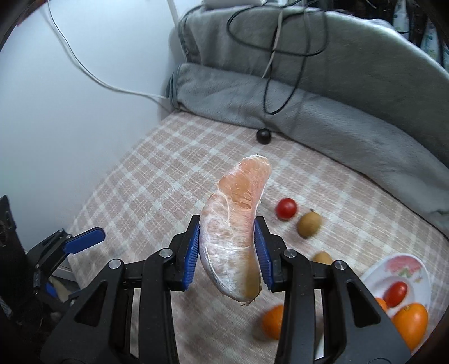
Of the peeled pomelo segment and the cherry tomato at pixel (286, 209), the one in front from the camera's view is the peeled pomelo segment.
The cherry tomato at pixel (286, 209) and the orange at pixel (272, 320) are 12 cm apart.
